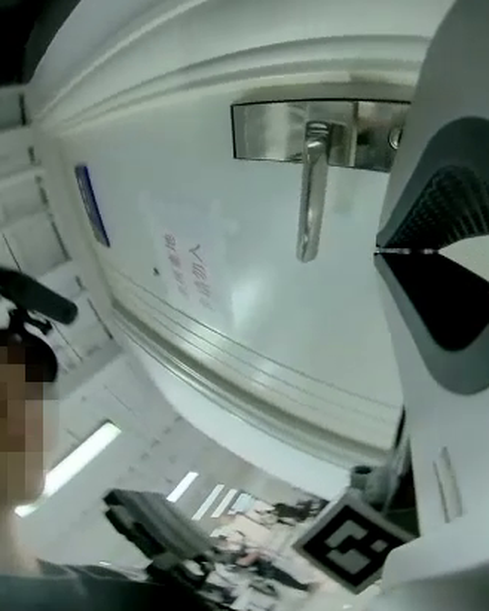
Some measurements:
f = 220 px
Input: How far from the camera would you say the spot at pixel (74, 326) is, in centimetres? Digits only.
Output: 162
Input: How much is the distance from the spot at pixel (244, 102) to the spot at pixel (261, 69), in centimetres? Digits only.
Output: 6
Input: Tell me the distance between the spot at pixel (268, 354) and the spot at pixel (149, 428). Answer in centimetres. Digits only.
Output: 315
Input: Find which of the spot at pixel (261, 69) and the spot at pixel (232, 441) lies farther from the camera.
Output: spot at pixel (232, 441)
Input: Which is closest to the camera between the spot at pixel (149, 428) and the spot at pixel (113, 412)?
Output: spot at pixel (113, 412)
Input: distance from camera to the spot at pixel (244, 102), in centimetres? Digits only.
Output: 19
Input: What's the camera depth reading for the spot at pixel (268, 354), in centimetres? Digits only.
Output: 54
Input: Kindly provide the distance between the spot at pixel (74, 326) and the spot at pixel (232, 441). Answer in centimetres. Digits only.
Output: 145
